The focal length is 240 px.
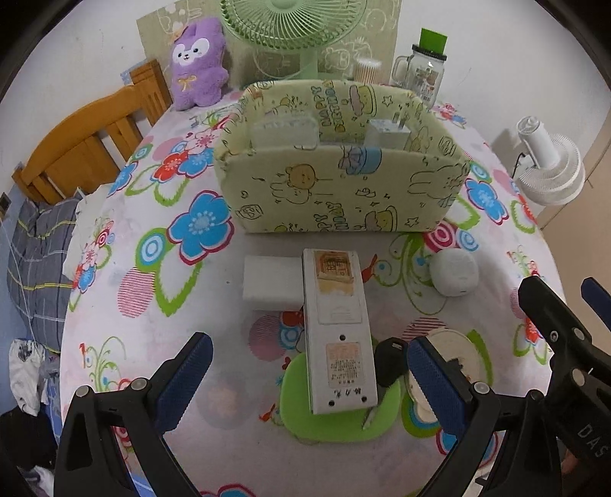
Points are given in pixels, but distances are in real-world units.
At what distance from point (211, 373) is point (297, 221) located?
150 mm

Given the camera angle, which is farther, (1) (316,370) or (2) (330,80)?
(2) (330,80)

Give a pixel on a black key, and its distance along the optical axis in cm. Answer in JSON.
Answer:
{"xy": [389, 361], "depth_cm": 16.2}

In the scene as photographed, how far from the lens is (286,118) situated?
166 millimetres

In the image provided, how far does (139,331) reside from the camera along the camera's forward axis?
0.594 ft

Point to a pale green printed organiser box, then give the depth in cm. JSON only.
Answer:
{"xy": [339, 190], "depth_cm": 16.4}

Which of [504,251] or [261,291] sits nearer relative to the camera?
[261,291]

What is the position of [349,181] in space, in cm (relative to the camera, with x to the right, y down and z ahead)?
(2.9, -6.0, 15.6)

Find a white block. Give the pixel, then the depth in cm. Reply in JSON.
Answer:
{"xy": [271, 283], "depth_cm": 17.6}

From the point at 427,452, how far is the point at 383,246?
0.20 metres

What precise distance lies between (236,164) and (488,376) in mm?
279

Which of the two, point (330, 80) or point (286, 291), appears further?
point (330, 80)

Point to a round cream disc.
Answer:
[454, 359]

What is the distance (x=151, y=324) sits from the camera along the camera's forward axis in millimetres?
185

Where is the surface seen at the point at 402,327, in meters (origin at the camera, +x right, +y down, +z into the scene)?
(0.080, 0.051, 0.185)

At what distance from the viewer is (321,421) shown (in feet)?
0.48

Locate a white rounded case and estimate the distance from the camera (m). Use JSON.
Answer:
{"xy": [454, 271], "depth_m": 0.186}

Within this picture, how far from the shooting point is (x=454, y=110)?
0.39 meters

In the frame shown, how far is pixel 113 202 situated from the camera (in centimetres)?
26.1

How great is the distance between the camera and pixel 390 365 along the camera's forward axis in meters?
0.16

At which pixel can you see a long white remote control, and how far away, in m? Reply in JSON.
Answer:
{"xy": [338, 332], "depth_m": 0.153}

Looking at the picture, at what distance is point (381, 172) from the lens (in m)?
0.15

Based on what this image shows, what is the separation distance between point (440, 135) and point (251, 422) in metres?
0.30
